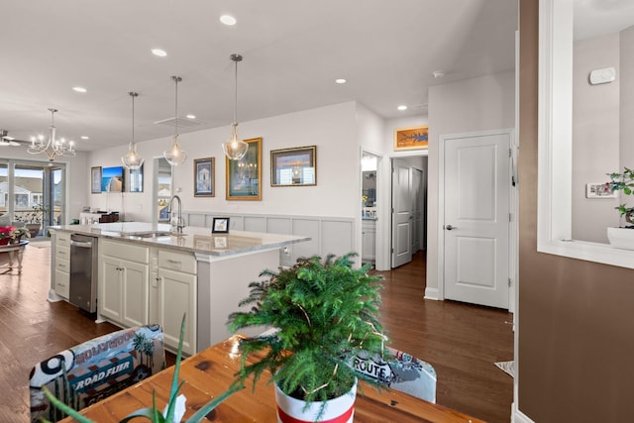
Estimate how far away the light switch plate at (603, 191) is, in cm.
257.2
